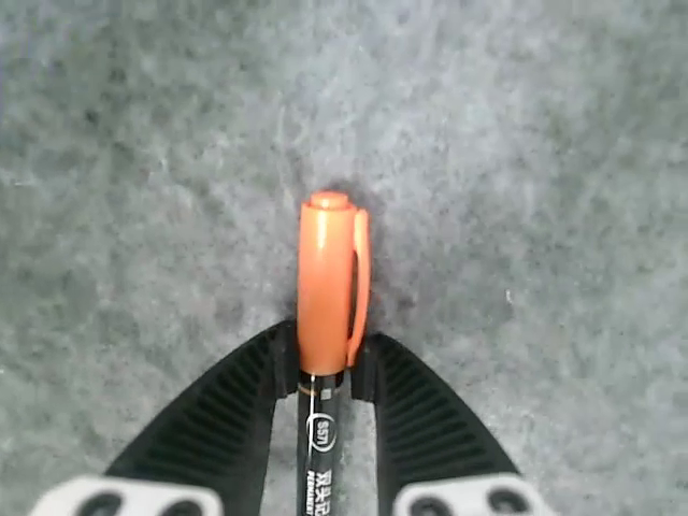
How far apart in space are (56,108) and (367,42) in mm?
82

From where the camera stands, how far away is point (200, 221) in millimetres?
135

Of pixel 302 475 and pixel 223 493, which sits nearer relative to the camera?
pixel 223 493

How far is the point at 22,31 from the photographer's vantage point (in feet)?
0.392

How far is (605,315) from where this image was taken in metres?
0.143

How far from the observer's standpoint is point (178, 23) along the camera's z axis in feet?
0.394

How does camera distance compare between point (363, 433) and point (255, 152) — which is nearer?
point (255, 152)

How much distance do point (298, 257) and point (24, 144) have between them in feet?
0.255

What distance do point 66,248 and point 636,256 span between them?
16.1 centimetres

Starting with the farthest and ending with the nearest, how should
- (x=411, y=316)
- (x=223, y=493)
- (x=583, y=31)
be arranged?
(x=411, y=316)
(x=583, y=31)
(x=223, y=493)

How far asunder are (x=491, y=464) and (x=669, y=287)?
0.299ft

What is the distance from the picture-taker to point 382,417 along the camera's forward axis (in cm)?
10.0

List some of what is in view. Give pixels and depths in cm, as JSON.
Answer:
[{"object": "orange pen", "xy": [325, 282], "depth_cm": 12.5}]

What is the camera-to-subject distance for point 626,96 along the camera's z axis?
12.5 cm

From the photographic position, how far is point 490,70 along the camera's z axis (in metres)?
0.124

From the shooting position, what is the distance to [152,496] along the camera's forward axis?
0.073m

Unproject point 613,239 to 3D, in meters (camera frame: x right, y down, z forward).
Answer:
(0.072, -0.005, 0.136)

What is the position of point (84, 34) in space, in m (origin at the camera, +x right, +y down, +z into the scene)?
(-0.067, -0.056, 0.121)
